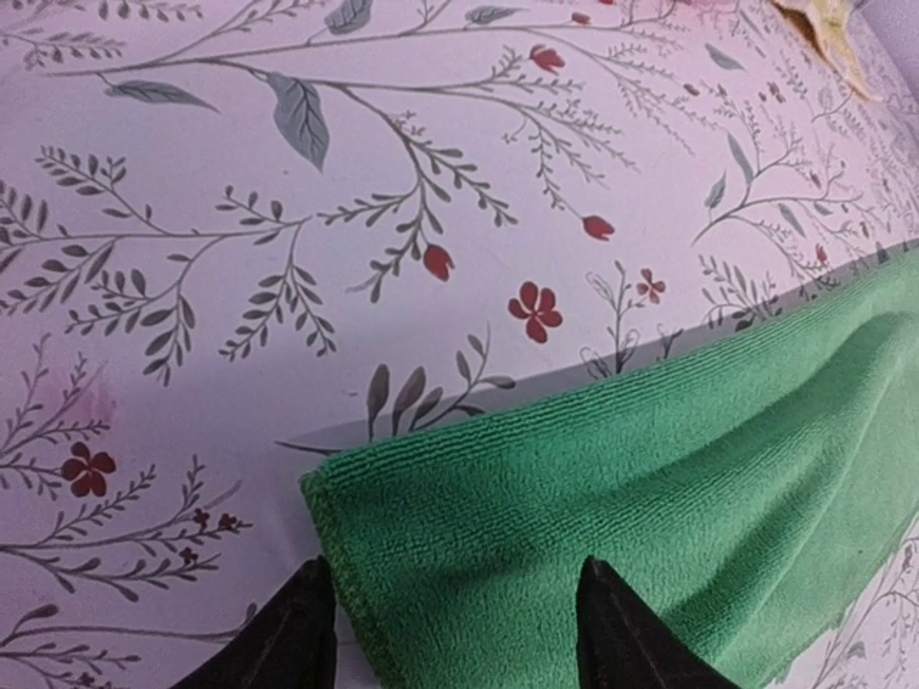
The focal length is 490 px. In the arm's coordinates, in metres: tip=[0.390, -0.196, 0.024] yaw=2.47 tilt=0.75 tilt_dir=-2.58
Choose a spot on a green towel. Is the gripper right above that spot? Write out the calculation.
Green towel: pixel (738, 474)
Going straight down, the gripper lands at: (442, 574)
Offset right in the picture ~ 0.087 m
Offset up in the picture ~ 0.019 m
Picture right, in the arm's axes = (cos(yaw), sin(yaw)) = (cos(2.47), sin(2.47)) = (-0.783, 0.622)
Picture up, in the arm's axes = (-sin(yaw), cos(yaw)) = (-0.622, -0.783)
Move = offset right * picture right + offset up * picture up = 0.087 * (-0.783, 0.622) + 0.019 * (-0.622, -0.783) = (-0.080, 0.039) m
Goal = tip + move = (0.390, -0.196) + (-0.080, 0.039) = (0.310, -0.157) m
Length of the move = sqrt((-0.080)**2 + 0.039**2) = 0.089 m
Lined up (within 0.02 m)? 0.089 >= 0.02, so no
